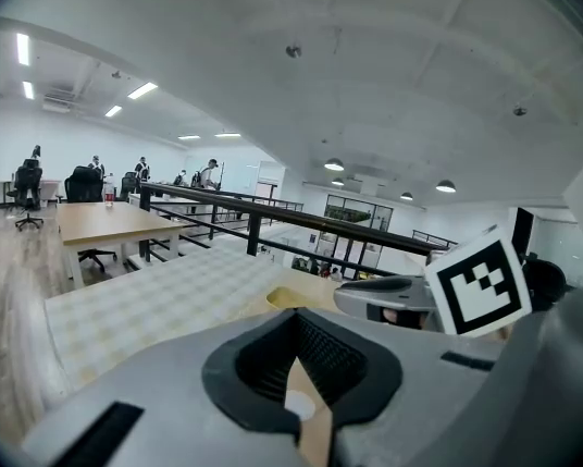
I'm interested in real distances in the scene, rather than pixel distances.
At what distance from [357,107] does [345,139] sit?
4.983 feet

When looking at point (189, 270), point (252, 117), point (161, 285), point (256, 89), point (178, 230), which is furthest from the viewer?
point (252, 117)

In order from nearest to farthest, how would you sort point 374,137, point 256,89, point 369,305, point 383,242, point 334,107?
point 369,305 < point 383,242 < point 256,89 < point 334,107 < point 374,137

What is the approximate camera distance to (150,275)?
0.447 meters

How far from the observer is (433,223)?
18.937ft

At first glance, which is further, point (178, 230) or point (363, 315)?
point (178, 230)

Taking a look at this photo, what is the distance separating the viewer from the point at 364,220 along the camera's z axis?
6.350 metres

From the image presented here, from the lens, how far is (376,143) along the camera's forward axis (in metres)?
4.228

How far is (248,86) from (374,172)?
18.453 feet

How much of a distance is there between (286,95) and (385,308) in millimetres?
4236

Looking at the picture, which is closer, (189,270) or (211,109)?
(189,270)

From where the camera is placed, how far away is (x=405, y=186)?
5951mm

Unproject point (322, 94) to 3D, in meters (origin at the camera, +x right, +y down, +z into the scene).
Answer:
(0.666, -2.979, 2.823)

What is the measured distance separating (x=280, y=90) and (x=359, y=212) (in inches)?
205.15

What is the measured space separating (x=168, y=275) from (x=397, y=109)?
4.524 meters

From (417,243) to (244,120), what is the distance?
3.133 metres

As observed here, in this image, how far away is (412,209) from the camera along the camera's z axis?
19.885 ft

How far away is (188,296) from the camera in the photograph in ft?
1.397

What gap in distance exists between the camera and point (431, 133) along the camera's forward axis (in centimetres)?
295.3

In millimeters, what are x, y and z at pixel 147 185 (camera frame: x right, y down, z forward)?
(-1515, -490, 1356)

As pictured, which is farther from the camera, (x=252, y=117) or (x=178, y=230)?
(x=252, y=117)

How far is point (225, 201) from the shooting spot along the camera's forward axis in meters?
1.082

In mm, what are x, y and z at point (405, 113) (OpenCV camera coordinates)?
(2546, -2653, 2705)
